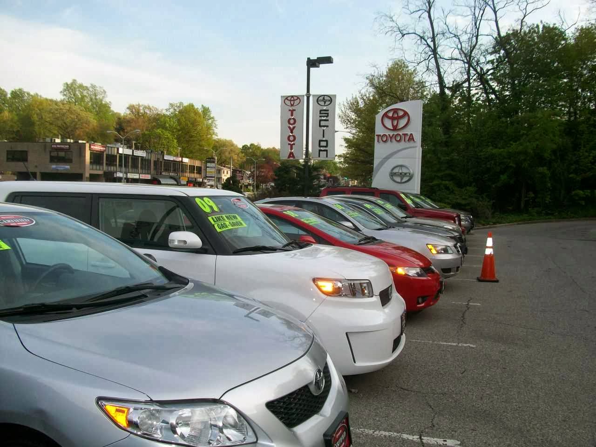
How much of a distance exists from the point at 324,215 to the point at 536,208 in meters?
28.5

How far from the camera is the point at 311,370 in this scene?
2410mm

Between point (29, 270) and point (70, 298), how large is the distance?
0.32 metres

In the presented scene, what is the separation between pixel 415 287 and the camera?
20.2 feet

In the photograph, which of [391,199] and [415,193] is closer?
[391,199]

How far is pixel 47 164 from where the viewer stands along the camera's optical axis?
77.6 metres

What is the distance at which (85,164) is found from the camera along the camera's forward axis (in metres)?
75.3

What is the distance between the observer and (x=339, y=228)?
725 cm

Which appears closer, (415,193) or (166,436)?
(166,436)

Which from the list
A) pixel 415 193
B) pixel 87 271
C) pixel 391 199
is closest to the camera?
pixel 87 271

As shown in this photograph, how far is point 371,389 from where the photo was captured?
173 inches

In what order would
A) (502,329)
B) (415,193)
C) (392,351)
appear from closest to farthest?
(392,351)
(502,329)
(415,193)

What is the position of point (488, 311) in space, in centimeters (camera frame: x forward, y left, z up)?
(738, -286, -132)

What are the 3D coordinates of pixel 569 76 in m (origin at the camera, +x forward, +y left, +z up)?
(33.59, -18.52, 10.04)

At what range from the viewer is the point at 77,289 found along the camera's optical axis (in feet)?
8.98

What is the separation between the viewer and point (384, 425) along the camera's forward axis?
3.68 meters

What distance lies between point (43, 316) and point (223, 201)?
2846 millimetres

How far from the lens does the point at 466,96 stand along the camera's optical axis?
112ft

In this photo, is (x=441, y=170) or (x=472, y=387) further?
(x=441, y=170)

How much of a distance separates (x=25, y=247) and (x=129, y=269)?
623 millimetres

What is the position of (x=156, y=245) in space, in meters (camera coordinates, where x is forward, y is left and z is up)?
(4.75, 1.36, -0.21)

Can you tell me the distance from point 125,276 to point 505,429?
2.92 m

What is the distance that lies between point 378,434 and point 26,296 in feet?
8.17
